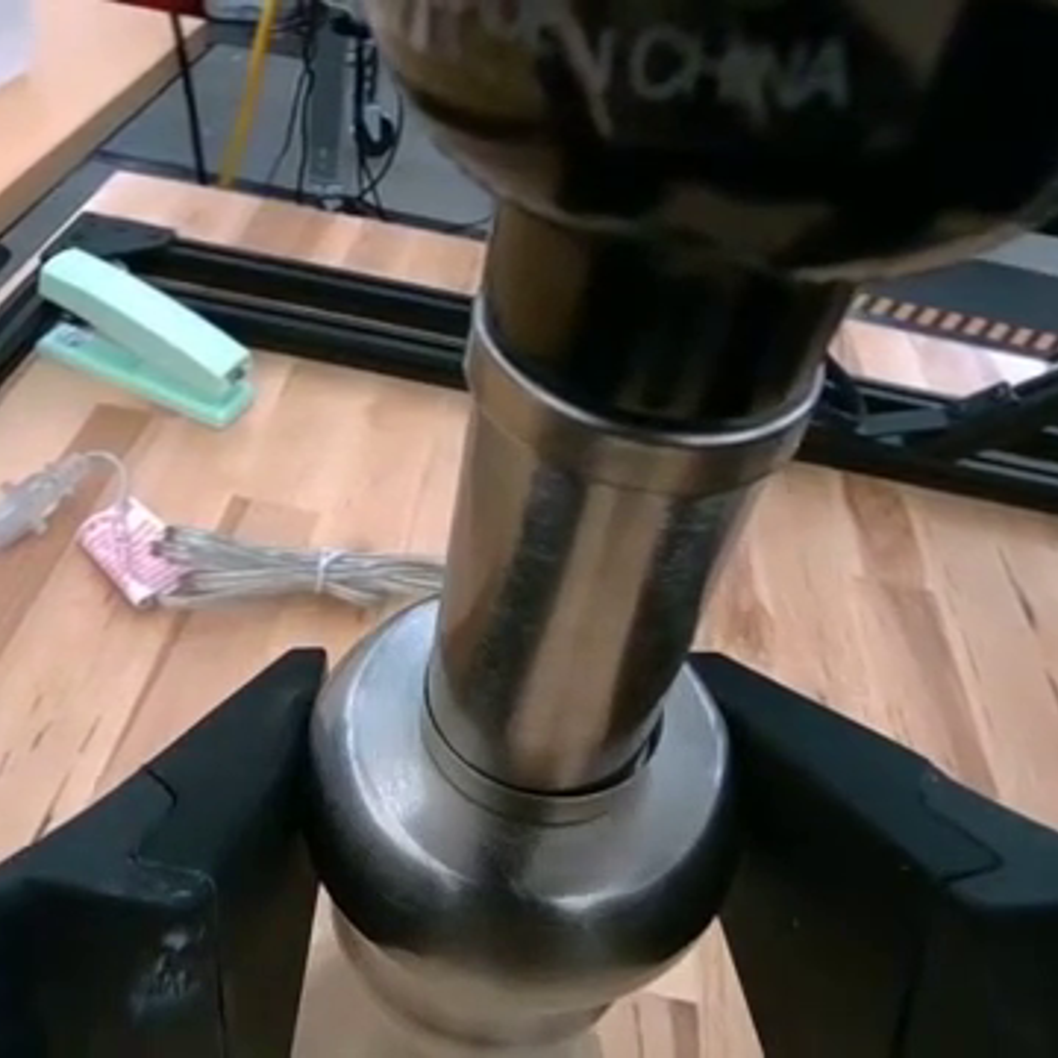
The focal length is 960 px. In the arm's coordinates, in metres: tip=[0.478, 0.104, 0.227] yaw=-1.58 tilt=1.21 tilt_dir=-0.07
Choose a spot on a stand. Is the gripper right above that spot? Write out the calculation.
Stand: pixel (518, 839)
Spot straight below the gripper: below the image
Offset right in the image: about -0.005 m
Offset up in the image: about -0.026 m (measured in the arm's xy plane; from this camera angle, the point appears above the landing spot)
Image right, in the arm's axes = (cos(yaw), sin(yaw)) = (cos(-1.58), sin(-1.58)) = (-0.009, -1.000)
Image up, in the arm's axes = (-sin(yaw), cos(yaw)) = (1.000, -0.009)
Move = offset right * image right + offset up * image up = -0.005 * (-0.009, -1.000) + (-0.026) * (1.000, -0.009) = (-0.026, 0.005) m
New position = tip + move = (0.478, 0.104) + (-0.026, 0.005) = (0.452, 0.109) m
Distance to move = sqrt((-0.026)^2 + 0.005^2) = 0.026 m
Lined up (within 0.02 m)? 0.026 >= 0.02, so no
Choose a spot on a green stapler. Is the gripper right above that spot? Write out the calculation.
Green stapler: pixel (145, 330)
Spot straight below the gripper: below the image
Offset right in the image: about -0.119 m
Offset up in the image: about 0.312 m
Image right, in the arm's axes = (cos(yaw), sin(yaw)) = (cos(-1.58), sin(-1.58)) = (-0.009, -1.000)
Image up, in the arm's axes = (-sin(yaw), cos(yaw)) = (1.000, -0.009)
Move = offset right * image right + offset up * image up = -0.119 * (-0.009, -1.000) + 0.312 * (1.000, -0.009) = (0.313, 0.116) m
New position = tip + move = (0.478, 0.104) + (0.313, 0.116) = (0.791, 0.220) m
Distance to move = sqrt(0.313^2 + 0.116^2) = 0.334 m
Lined up (within 0.02 m)? 0.334 >= 0.02, so no
